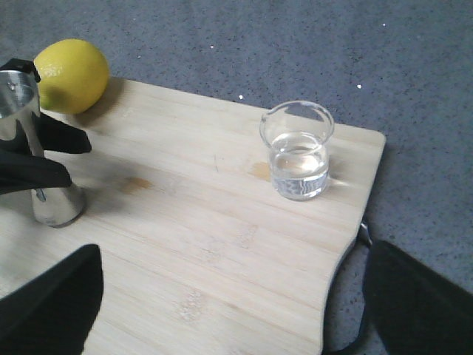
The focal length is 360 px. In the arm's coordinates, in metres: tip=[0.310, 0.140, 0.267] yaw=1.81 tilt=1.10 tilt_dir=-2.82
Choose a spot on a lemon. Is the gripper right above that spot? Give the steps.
Lemon: pixel (72, 66)
Where the gripper would land: below the image
Offset right in the image ≈ -0.156 m
Offset up in the image ≈ 0.239 m
Image right, in the arm's axes = (cos(yaw), sin(yaw)) = (cos(1.81), sin(1.81)) = (-0.237, 0.972)
Image up, in the arm's axes = (-sin(yaw), cos(yaw)) = (-0.972, -0.237)
Move = offset right * image right + offset up * image up = -0.156 * (-0.237, 0.972) + 0.239 * (-0.972, -0.237) = (-0.195, -0.208) m
Goal = tip + move = (0.310, 0.140) + (-0.195, -0.208) = (0.115, -0.068) m
Length of the move = sqrt((-0.195)^2 + (-0.208)^2) = 0.285 m
Lined up (within 0.02 m)? 0.285 >= 0.02, so no
